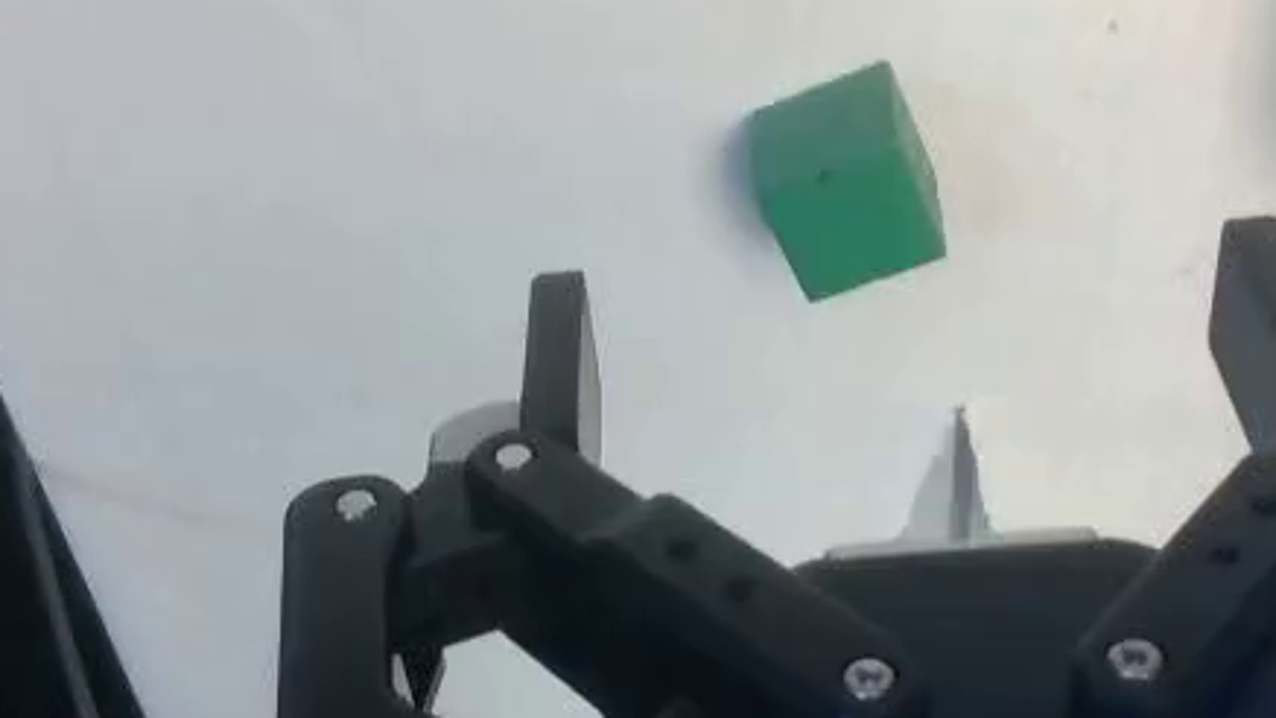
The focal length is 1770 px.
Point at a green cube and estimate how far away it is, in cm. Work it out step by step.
Location: (851, 179)
Endpoints: (807, 87), (877, 279)
Apparent size = sqrt((877 - 807)**2 + (279 - 87)**2) = 204 px
Actual size ~ 6.9 cm
Depth = focal length * actual size / apparent size = 1770 * 6.9 / 204 = 59.9 cm
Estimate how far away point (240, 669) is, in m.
0.828
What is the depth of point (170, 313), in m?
0.674
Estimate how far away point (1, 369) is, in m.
0.697
